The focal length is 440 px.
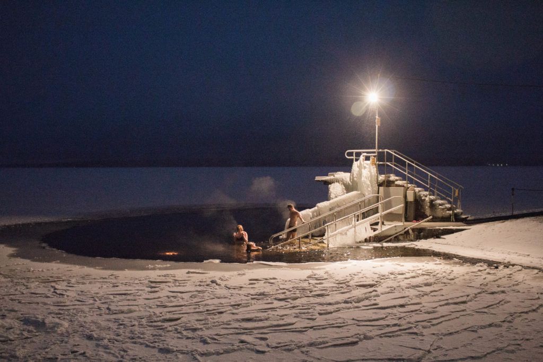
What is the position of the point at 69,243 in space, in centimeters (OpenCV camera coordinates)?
(-718, 223, 1548)

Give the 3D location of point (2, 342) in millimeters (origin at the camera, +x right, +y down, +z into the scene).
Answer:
(-3645, 2183, 5895)

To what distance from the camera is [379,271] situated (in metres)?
10.1

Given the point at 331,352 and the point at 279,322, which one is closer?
the point at 331,352

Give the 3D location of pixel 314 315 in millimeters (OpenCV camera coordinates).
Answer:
(685, 2127, 6898)

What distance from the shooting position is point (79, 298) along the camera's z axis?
7.88 meters

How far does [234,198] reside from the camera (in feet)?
147

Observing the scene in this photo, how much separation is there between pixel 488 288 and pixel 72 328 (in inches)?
288

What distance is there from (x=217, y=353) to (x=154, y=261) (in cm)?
659

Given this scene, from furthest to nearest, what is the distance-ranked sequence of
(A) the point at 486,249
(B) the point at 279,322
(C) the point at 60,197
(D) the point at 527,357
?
1. (C) the point at 60,197
2. (A) the point at 486,249
3. (B) the point at 279,322
4. (D) the point at 527,357

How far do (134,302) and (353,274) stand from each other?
472 centimetres

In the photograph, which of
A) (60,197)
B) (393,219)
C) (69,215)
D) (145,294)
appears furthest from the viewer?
(60,197)

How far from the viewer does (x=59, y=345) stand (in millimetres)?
5789

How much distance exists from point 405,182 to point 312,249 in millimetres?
6042

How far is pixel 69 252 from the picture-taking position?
44.3ft

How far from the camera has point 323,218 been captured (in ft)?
59.1

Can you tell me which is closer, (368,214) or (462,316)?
(462,316)

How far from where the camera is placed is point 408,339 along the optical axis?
592 cm

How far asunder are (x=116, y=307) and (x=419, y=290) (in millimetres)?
5476

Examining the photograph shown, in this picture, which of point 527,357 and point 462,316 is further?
point 462,316

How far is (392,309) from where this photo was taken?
281 inches

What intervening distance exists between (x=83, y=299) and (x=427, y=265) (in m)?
7.74

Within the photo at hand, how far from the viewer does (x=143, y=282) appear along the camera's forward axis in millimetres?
9078
